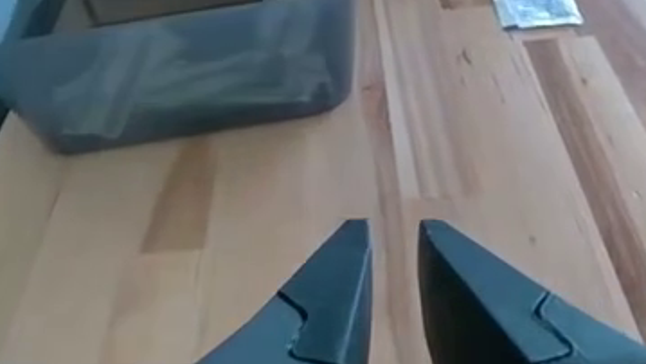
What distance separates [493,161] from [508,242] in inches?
1.89

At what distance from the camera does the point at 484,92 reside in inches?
12.69

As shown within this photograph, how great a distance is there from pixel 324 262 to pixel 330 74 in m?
0.230

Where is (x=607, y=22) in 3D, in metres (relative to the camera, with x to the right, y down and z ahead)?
(0.177, -0.099, 0.349)

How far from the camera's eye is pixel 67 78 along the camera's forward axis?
0.949ft

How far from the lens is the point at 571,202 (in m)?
0.270

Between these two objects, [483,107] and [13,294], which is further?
[483,107]

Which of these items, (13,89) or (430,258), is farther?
(13,89)

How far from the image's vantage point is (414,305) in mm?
248

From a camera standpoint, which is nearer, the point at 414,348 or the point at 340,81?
the point at 414,348

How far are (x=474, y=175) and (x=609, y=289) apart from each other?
80 mm

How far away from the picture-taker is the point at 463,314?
8.0 cm

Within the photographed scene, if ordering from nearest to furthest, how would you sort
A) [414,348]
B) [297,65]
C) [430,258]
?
[430,258] → [414,348] → [297,65]

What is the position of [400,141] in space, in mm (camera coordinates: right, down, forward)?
(41, -22, 307)

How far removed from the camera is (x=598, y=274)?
0.246 metres

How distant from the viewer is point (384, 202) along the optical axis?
0.282 meters

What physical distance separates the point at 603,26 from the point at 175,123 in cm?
26.3

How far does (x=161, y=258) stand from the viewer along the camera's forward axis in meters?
0.276

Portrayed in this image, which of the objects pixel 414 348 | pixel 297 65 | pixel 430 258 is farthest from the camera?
pixel 297 65

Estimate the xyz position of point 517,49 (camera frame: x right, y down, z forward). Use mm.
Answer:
(117, -80, 342)

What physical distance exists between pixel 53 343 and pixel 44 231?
0.206 feet

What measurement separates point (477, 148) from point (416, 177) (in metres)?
0.037

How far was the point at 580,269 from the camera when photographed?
249 mm
